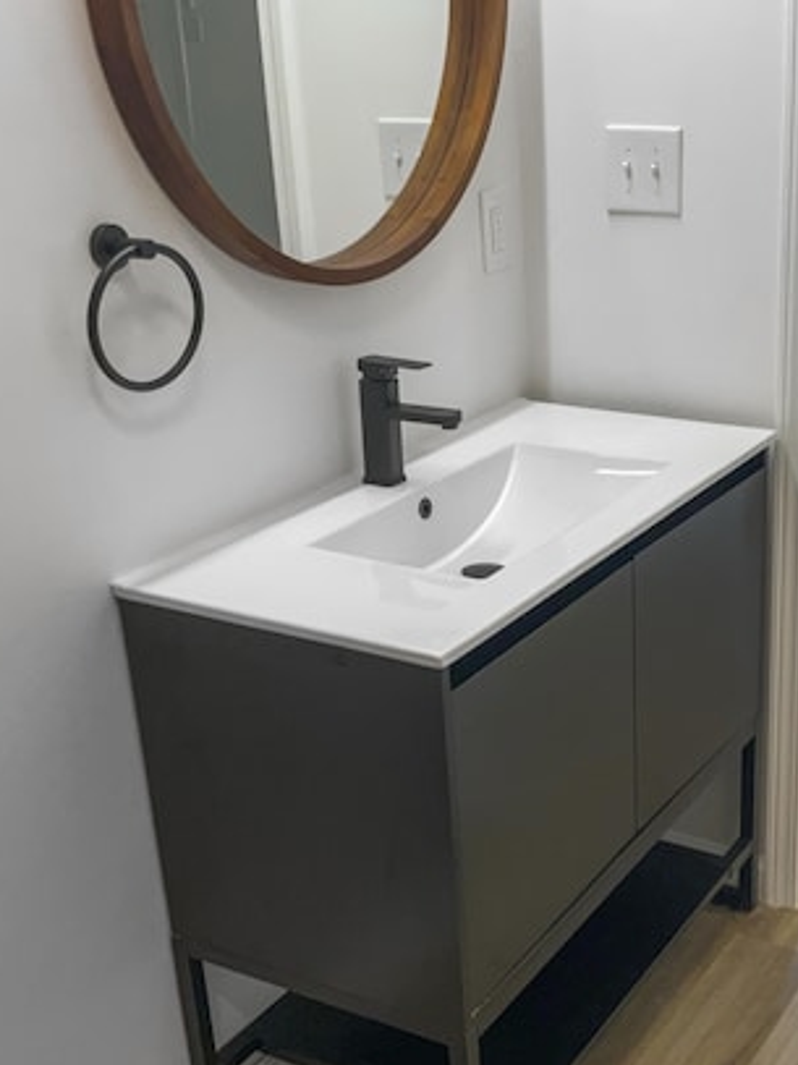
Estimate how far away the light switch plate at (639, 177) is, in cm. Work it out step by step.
Endpoints: (643, 125), (643, 216)
True size ≈ 13.2 cm
Apparent size = 216 − 125 = 91 px
Focal length ≈ 1470 px
Depth = focal length × true size / apparent size = 1470 × 13.2 / 91 = 213.2 cm
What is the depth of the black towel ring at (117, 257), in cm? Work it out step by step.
Endpoints: (143, 238), (143, 393)
True size ≈ 16.3 cm
Apparent size = 393 − 238 = 155 px
Depth = focal length × true size / apparent size = 1470 × 16.3 / 155 = 154.6 cm
